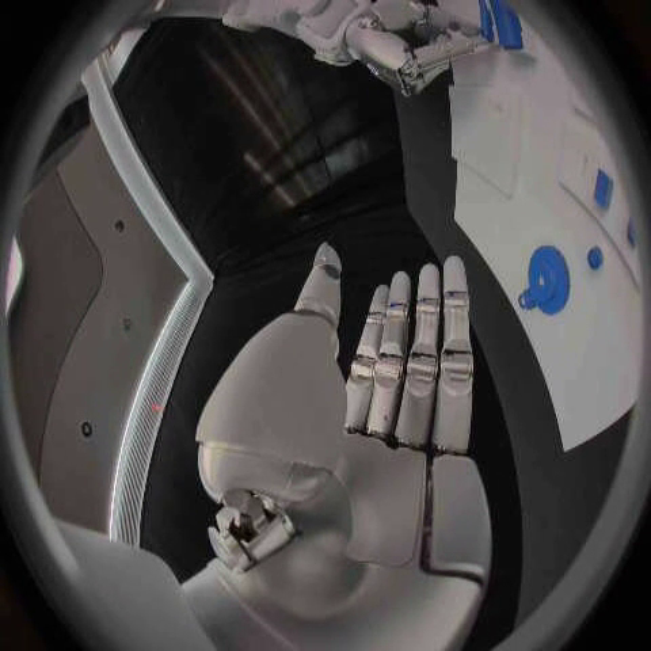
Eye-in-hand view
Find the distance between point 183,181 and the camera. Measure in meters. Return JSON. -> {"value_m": 0.883}
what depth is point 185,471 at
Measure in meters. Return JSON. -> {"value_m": 0.834}
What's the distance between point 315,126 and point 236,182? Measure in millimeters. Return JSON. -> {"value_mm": 560}
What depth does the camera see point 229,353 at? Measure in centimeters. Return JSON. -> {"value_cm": 103.7}
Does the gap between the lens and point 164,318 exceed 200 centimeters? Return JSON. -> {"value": false}
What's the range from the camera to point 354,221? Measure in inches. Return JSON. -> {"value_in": 41.7}
